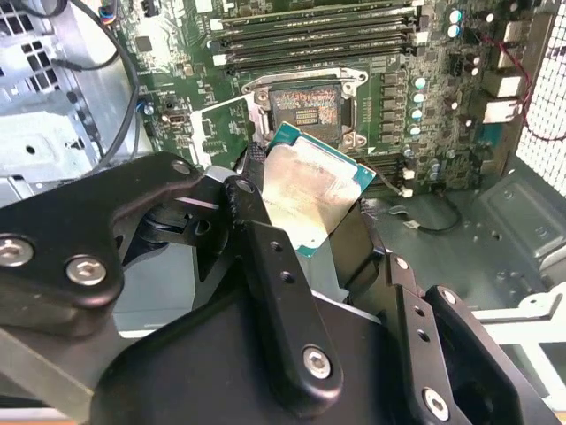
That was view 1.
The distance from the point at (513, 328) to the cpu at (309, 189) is 0.187 m.
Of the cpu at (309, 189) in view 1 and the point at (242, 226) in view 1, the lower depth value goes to the point at (242, 226) in view 1.
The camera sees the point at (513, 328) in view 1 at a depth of 0.230 m.
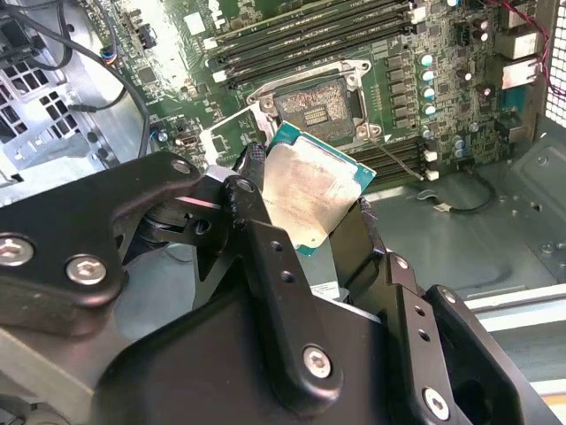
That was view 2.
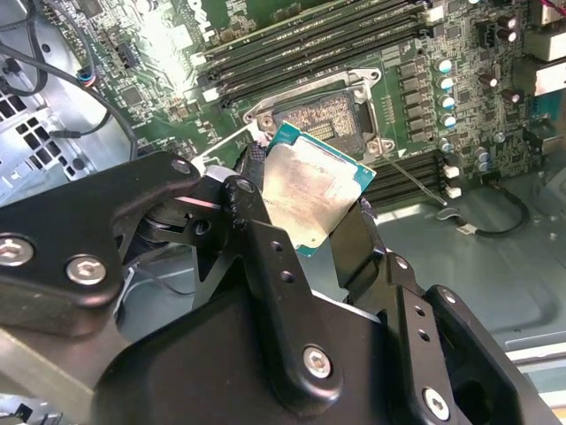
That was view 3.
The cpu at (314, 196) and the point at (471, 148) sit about 0.189 m from each other.
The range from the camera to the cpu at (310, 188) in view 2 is 0.144 m.
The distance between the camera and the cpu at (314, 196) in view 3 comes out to 0.146 m.
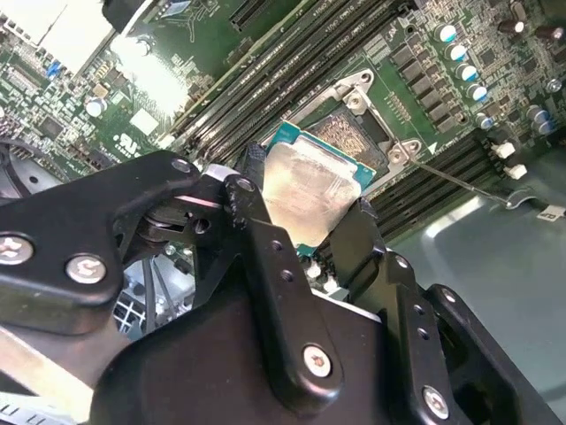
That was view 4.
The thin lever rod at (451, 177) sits 0.232 m from the camera.
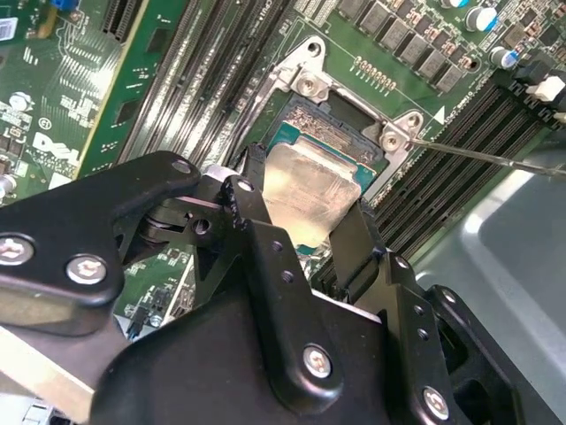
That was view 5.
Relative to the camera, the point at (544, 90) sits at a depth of 0.137 m.
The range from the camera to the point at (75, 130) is 0.154 m.
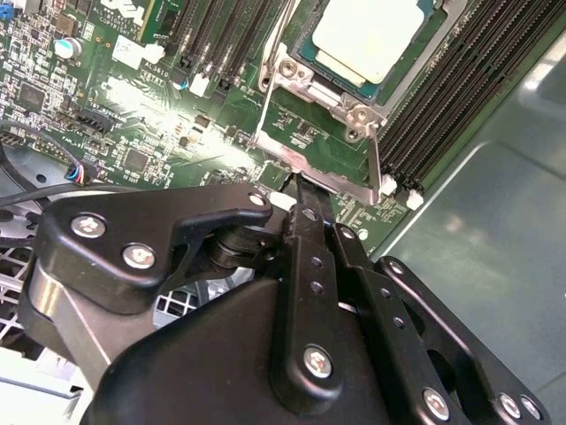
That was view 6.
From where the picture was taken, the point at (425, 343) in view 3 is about 0.082 m away.
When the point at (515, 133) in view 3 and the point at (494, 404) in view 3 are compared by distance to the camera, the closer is the point at (494, 404) in view 3.
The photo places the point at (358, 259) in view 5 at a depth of 0.130 m.
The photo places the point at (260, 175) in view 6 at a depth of 0.209 m.
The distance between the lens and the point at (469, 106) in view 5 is 0.158 m.
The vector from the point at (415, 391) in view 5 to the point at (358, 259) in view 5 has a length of 0.065 m.
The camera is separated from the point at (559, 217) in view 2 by 0.224 m.
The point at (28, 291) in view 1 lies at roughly 0.053 m from the camera.
